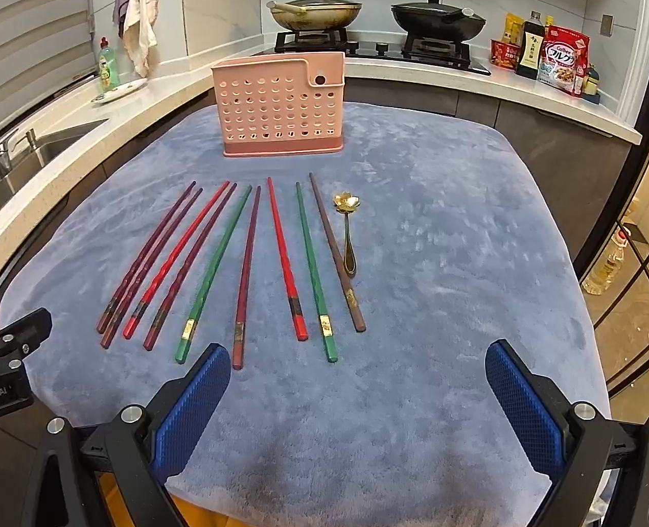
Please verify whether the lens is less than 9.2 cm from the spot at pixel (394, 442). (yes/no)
no
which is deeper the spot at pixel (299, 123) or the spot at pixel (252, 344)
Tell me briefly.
The spot at pixel (299, 123), by depth.
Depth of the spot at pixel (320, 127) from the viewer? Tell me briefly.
Around 42.9 cm.
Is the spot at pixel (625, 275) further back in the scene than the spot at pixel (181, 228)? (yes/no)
yes
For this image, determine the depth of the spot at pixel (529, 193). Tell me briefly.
37.7 cm from the camera.
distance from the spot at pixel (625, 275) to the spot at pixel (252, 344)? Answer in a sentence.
It comes to 163.7 cm.
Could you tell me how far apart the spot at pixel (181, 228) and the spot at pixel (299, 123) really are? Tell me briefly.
21.7 cm or so.
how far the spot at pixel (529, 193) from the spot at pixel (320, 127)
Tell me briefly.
Straight line: 31.9 cm.
